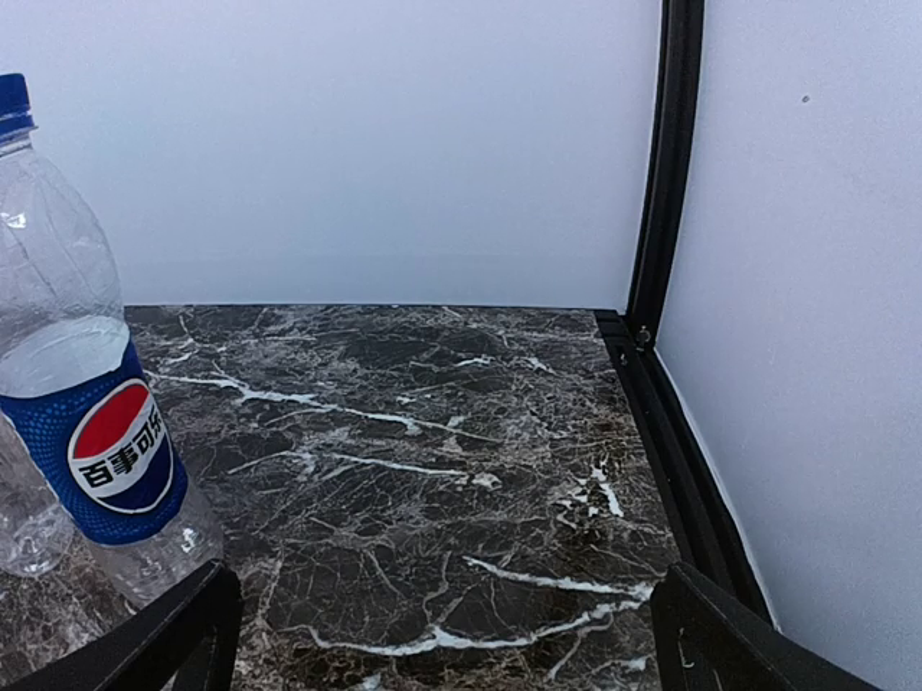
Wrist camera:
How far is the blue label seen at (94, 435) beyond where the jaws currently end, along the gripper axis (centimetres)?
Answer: ~4.6 cm
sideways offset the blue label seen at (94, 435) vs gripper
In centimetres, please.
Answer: 11.9 cm to the left
